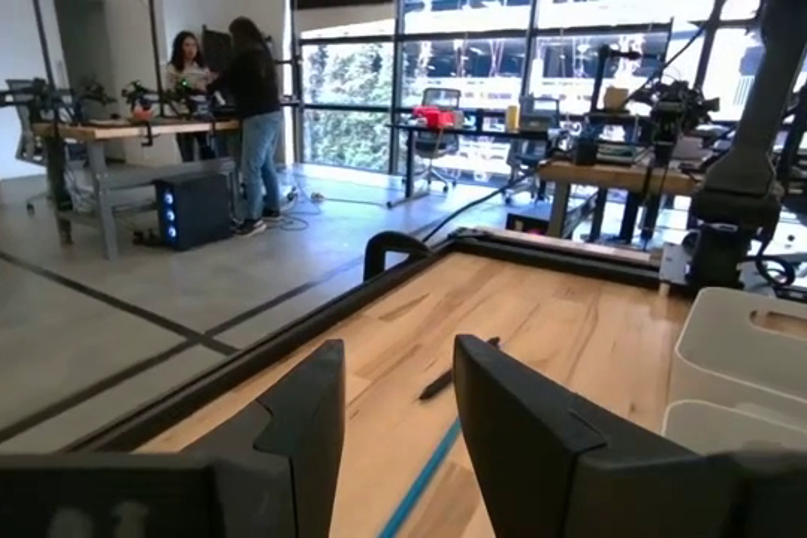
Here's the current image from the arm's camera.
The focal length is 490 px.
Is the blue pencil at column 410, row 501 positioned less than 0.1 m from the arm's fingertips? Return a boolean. False
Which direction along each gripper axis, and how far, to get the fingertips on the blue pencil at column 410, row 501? 0.026 m right, 0.188 m down, 0.146 m forward
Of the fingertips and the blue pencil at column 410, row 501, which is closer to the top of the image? The fingertips
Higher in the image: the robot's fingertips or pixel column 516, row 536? The robot's fingertips
